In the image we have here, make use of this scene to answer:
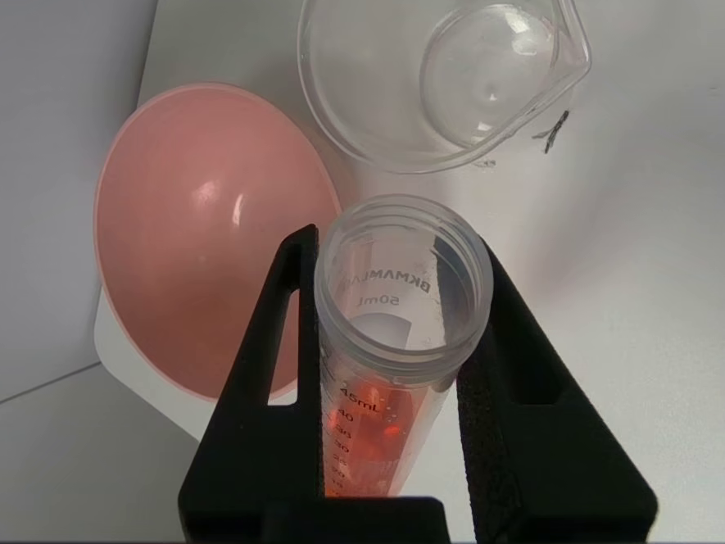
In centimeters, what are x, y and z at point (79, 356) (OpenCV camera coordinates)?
(-22.0, 6.6, 39.9)

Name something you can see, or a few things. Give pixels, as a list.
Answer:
- tube (382, 412)
- beaker (446, 69)

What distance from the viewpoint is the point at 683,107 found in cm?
22.1

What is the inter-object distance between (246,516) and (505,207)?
0.722 ft

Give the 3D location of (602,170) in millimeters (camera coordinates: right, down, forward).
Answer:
(106, -45, 239)

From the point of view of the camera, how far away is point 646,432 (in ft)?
0.832

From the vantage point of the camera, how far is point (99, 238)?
0.269 metres

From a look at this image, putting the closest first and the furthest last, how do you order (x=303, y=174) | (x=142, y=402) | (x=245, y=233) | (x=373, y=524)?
1. (x=373, y=524)
2. (x=303, y=174)
3. (x=245, y=233)
4. (x=142, y=402)

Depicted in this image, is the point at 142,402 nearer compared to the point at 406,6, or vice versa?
the point at 406,6

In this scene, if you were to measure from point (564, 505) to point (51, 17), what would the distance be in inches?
12.44

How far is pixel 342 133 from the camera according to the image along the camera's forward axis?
0.929 feet

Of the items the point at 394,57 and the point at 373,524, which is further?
the point at 394,57

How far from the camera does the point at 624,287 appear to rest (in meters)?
0.245

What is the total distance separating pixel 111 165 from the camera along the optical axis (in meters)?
0.258

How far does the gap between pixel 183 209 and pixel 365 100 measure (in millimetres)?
118

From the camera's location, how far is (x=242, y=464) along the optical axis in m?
0.070

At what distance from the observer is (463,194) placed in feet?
0.873

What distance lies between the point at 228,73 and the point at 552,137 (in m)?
0.184
